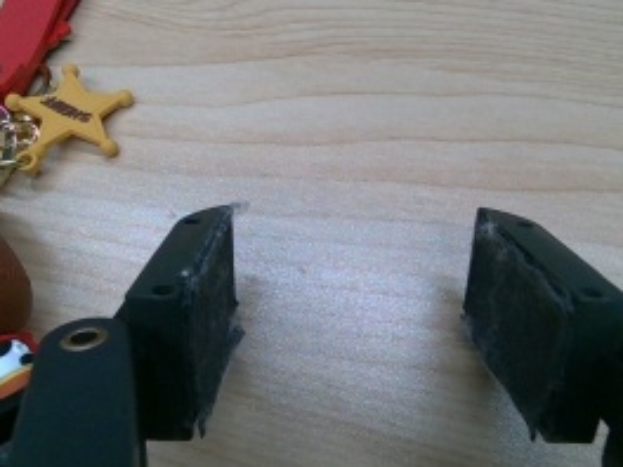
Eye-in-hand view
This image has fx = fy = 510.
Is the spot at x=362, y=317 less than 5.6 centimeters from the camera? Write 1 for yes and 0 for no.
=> 0
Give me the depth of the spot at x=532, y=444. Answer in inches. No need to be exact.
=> 4 inches or so.
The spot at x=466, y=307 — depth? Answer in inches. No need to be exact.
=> Roughly 4 inches.
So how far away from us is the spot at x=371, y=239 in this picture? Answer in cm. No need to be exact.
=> The spot at x=371, y=239 sits about 12 centimeters away.
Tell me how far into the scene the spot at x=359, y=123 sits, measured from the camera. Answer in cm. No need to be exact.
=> Roughly 13 centimeters.
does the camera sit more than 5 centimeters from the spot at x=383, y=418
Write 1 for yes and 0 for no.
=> 1
